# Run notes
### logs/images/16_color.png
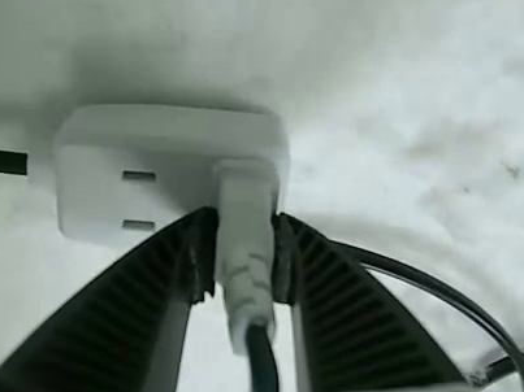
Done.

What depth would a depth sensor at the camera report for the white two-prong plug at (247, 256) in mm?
Approx. 118 millimetres.
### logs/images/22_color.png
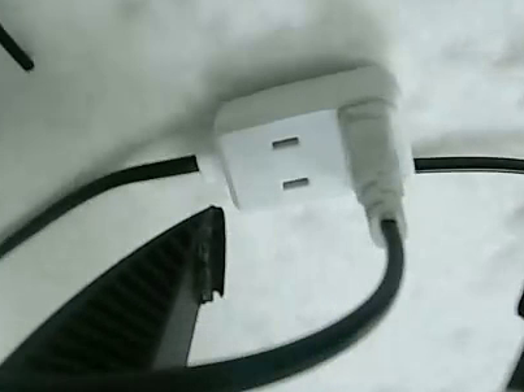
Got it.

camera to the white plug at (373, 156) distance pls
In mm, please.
Approx. 143 millimetres.
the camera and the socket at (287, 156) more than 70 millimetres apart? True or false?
True.
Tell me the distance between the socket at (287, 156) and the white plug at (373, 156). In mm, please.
Approx. 24 millimetres.
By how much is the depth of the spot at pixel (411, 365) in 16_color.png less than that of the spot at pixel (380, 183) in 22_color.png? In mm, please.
50 millimetres.
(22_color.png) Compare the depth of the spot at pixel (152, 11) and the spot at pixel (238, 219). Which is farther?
The spot at pixel (238, 219).
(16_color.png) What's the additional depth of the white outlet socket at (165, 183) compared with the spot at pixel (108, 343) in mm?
Approx. 49 millimetres.
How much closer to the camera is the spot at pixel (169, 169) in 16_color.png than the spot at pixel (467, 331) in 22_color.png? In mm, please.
66 millimetres.
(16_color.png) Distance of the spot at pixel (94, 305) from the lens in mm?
Approx. 101 millimetres.
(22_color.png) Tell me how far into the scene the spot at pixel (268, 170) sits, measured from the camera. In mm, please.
Approx. 158 millimetres.
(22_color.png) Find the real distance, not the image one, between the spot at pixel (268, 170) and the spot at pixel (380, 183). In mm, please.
Approx. 32 millimetres.
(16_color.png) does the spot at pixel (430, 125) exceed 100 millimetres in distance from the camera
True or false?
True.
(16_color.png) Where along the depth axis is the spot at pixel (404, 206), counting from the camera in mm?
Approx. 161 millimetres.
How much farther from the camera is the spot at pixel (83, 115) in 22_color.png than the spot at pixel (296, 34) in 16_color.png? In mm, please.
28 millimetres.
